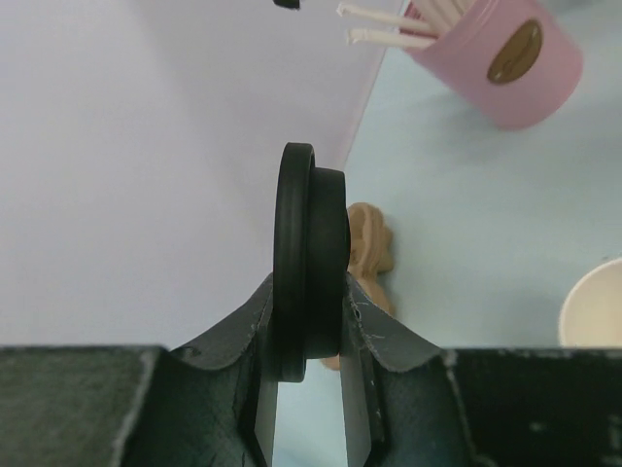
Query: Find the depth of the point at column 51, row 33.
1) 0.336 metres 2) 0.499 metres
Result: 2
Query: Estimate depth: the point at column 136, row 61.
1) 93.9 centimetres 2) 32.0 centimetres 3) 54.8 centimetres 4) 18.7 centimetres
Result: 3
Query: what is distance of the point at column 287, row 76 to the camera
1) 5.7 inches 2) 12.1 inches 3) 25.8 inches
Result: 3
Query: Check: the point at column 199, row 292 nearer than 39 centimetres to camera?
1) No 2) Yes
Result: 1
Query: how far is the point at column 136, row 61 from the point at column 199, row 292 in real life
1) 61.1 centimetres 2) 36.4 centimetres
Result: 2
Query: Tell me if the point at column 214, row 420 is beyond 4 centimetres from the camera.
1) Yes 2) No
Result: 1
